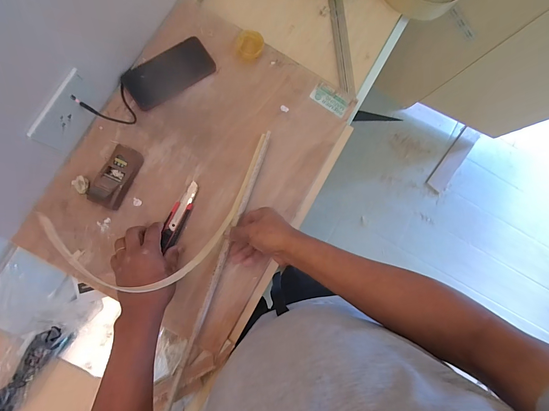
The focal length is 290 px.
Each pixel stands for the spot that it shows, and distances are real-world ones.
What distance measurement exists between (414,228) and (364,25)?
104.6 cm

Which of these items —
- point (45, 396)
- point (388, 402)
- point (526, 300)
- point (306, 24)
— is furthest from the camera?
point (526, 300)

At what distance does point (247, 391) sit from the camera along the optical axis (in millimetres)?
279

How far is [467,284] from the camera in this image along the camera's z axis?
1366 millimetres

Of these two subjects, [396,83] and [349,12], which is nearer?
[349,12]

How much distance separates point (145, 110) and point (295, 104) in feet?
0.90

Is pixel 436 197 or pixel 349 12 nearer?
pixel 349 12

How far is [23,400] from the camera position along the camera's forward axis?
17.97 inches

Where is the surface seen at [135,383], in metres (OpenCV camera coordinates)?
(-0.164, 0.211, 0.338)

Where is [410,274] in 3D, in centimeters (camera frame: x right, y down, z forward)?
(16.7, 8.5, 35.4)

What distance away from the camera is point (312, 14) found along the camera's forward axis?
601 mm

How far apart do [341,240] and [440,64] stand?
0.88 meters

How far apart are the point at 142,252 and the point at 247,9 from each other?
51.2cm

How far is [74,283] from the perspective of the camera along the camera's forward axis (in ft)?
1.57

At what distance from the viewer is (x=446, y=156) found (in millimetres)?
1443

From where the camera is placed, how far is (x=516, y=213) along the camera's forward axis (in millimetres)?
1430

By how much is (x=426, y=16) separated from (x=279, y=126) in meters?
0.43

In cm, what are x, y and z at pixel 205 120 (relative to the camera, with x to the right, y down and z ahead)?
(-12.6, -15.6, 52.6)

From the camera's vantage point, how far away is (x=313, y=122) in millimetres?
550

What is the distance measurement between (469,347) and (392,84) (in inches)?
54.71

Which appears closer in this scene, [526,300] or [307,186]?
[307,186]

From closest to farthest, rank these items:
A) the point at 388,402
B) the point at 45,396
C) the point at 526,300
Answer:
1. the point at 388,402
2. the point at 45,396
3. the point at 526,300

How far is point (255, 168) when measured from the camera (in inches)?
19.84
